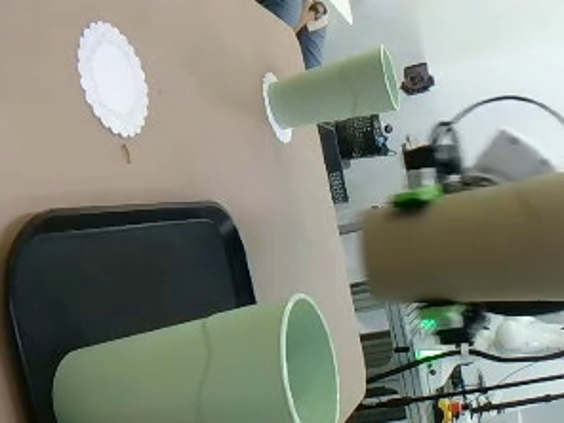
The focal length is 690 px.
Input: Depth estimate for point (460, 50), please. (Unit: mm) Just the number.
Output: 3137
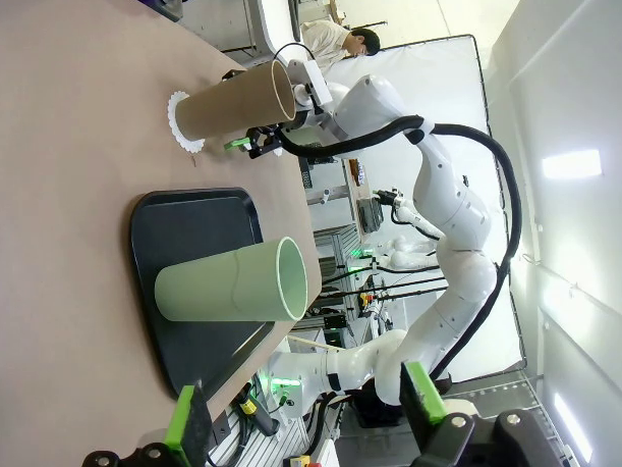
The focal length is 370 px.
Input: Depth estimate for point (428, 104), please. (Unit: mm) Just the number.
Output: 3001
